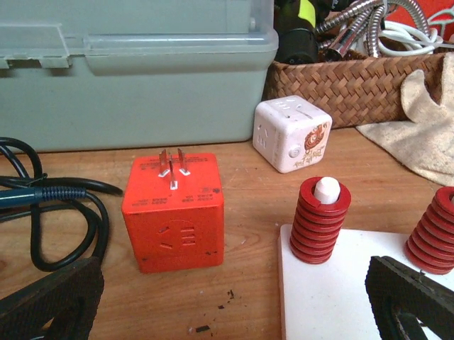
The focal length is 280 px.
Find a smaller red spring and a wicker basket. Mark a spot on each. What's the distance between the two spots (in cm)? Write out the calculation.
Smaller red spring: pixel (317, 222), depth ≈ 15.5 cm
Wicker basket: pixel (357, 88), depth ≈ 31.7 cm
Difference across the image ≈ 15.8 cm
Depth difference = 31.7 - 15.5 = 16.2 cm
Distance = sqrt(difference across the image^2 + depth difference^2) = sqrt(15.8^2 + 16.2^2) = 22.6 cm
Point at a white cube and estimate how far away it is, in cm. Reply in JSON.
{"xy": [292, 129], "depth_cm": 24.9}
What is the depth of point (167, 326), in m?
0.165
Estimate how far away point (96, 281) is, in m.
0.092
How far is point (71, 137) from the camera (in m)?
0.286
